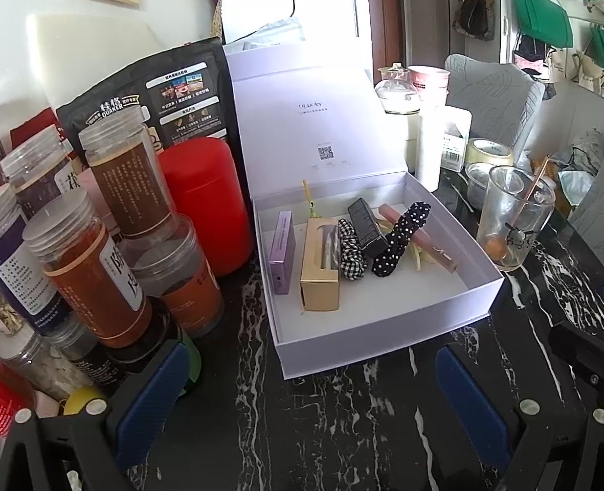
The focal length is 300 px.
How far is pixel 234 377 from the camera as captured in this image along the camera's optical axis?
26.0cm

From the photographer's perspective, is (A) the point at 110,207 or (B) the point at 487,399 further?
(A) the point at 110,207

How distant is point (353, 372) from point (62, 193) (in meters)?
0.29

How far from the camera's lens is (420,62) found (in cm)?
283.4

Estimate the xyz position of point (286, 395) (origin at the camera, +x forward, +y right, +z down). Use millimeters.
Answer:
(242, -14, 132)

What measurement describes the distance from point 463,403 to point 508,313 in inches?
10.28

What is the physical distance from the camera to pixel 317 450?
0.20 metres

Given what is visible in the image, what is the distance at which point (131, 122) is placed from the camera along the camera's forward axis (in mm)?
191

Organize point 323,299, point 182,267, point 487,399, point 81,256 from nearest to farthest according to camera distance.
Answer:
point 487,399 < point 81,256 < point 182,267 < point 323,299

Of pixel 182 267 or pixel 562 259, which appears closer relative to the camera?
pixel 182 267

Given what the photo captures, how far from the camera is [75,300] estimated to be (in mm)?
162

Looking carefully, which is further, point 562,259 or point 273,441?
point 562,259

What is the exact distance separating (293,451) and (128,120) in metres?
0.29

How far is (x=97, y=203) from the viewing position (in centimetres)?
22.1

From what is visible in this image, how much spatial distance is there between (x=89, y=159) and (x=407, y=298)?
1.077ft

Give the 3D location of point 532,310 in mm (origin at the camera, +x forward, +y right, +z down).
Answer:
(262, 263, 72)

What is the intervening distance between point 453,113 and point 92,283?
57.7cm

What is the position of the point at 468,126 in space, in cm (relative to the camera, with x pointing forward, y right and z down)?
(46.4, 30.7, -22.4)

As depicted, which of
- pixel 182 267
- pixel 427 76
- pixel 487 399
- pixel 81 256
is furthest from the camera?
pixel 427 76

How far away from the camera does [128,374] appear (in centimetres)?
21.4

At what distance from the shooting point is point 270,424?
0.22 meters

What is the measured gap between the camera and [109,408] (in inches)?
2.49

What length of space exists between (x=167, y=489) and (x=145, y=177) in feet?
0.87
